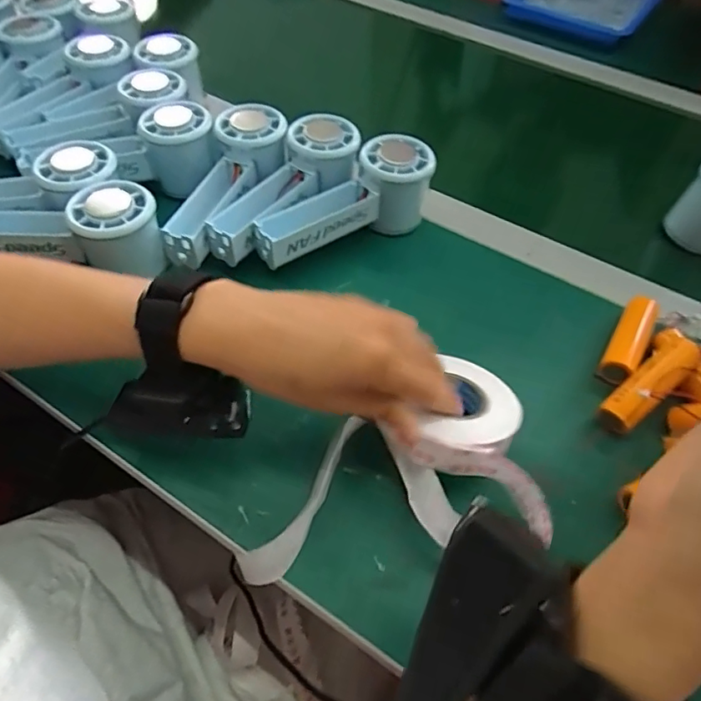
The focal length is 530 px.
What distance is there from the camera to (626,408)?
1.040ft

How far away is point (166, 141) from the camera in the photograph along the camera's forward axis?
41.4cm

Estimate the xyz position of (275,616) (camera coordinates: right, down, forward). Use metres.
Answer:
(-0.058, 0.205, 0.406)

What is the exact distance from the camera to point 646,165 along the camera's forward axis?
0.908 meters

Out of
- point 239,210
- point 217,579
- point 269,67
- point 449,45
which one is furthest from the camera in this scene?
point 269,67

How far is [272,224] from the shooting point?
1.223 ft

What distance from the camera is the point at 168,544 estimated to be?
455 mm

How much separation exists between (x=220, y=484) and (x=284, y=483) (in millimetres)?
36

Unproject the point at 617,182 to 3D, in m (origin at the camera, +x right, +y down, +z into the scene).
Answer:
(0.492, -0.310, 0.970)

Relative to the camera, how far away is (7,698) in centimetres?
19.3

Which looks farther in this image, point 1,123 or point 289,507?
point 1,123

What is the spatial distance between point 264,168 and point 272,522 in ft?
0.912

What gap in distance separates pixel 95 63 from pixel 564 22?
1.835ft

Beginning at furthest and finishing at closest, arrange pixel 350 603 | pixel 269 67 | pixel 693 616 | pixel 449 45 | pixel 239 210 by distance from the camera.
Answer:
1. pixel 269 67
2. pixel 449 45
3. pixel 239 210
4. pixel 350 603
5. pixel 693 616

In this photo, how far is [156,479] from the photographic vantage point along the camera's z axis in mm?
301

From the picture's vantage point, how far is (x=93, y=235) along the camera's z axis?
344mm

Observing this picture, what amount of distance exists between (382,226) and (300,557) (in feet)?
0.862

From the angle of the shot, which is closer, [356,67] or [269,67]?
[356,67]

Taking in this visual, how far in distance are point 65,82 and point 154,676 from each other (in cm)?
49.2

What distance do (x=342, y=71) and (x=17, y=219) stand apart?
0.670m

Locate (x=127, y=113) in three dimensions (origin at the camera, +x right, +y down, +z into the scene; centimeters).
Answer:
(-19.0, -20.3, 44.9)

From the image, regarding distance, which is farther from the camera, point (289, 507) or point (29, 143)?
point (29, 143)

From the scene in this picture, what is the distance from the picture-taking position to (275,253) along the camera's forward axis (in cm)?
37.7
